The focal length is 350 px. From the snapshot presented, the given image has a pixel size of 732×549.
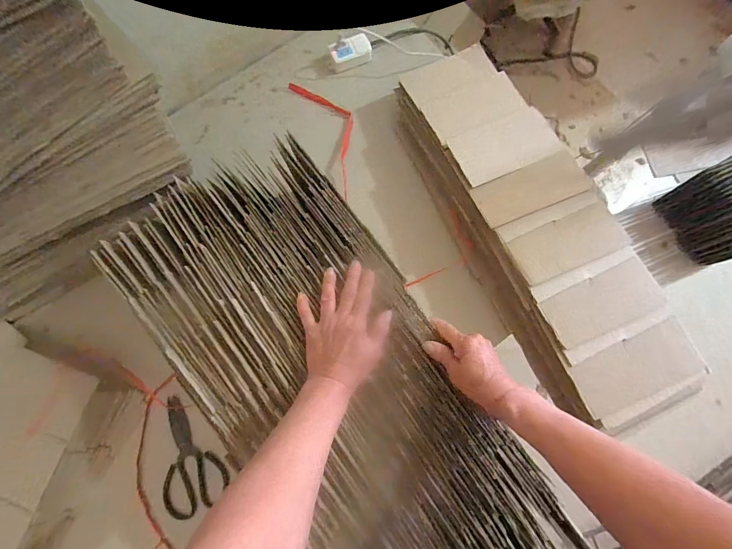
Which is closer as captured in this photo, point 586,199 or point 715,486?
point 586,199

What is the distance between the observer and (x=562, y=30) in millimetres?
1185

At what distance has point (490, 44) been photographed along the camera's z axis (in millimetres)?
1252

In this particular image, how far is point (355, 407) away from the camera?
1.414 ft

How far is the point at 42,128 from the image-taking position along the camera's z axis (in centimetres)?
40.5

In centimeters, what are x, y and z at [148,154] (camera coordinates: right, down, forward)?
(-32.6, -17.9, 51.8)

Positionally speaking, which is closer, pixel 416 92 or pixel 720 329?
pixel 416 92

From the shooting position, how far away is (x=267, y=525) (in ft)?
0.83

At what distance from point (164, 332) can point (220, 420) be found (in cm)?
13.8

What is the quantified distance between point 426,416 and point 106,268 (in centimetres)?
47.4

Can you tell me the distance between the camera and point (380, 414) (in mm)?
431

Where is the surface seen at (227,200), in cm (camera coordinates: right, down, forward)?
(-20.0, -10.7, 50.0)

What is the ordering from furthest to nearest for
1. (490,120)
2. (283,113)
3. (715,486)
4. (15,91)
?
(715,486) > (283,113) > (490,120) > (15,91)

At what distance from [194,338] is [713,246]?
1340 mm

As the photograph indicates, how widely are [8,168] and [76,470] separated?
18.62 inches

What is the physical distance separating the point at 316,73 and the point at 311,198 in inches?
16.80

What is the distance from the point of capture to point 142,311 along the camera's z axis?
462 mm

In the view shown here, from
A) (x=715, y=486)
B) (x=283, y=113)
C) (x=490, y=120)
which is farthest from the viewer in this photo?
(x=715, y=486)

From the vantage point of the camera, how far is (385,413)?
0.43 metres

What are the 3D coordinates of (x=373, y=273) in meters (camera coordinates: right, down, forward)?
(0.010, -0.002, 0.472)

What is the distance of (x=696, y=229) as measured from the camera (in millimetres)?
1009

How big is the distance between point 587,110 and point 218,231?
1262 millimetres
